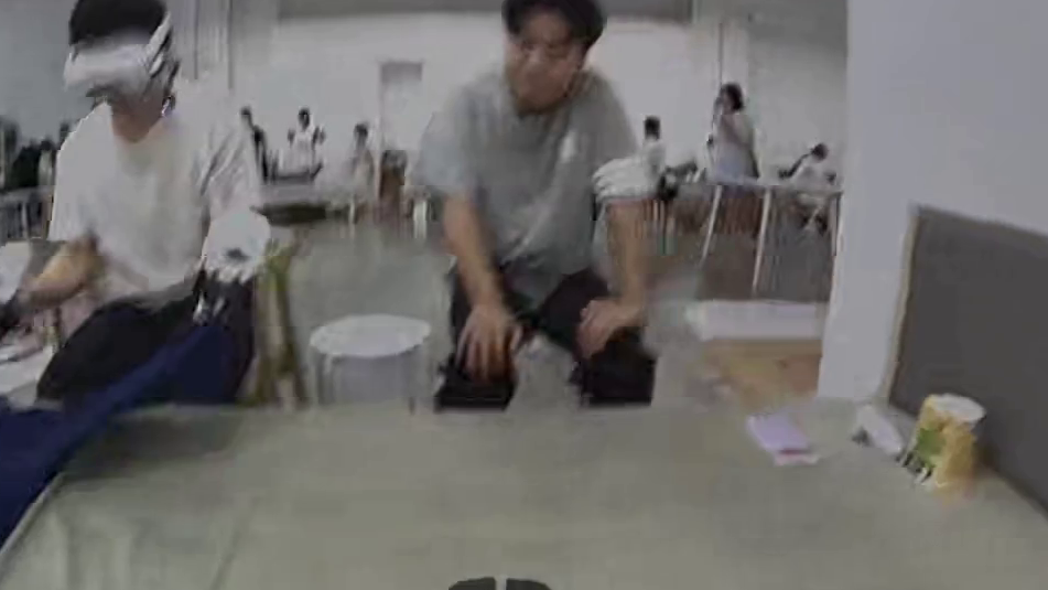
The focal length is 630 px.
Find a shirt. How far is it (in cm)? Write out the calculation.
Position in the image: (527, 170)
Edge pixels: (472, 80), (593, 227)
Span in the image = √((593 - 472)² + (227 - 80)²) = 190 px
True span ≈ 42.4 cm
Depth = focal length × true span / span in the image = 630 × 42.4 / 190 = 140.6 cm
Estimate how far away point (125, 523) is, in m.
0.670
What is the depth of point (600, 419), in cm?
102.7
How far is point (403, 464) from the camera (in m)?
0.864
